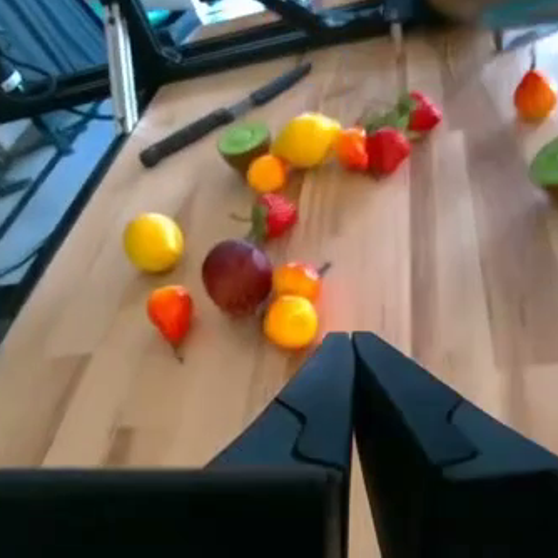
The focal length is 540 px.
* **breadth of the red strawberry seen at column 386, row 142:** 3 centimetres.
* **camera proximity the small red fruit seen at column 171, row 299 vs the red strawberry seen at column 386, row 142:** The small red fruit.
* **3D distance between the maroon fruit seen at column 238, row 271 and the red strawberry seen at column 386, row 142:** 16 centimetres.
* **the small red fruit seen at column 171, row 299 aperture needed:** 3 centimetres.
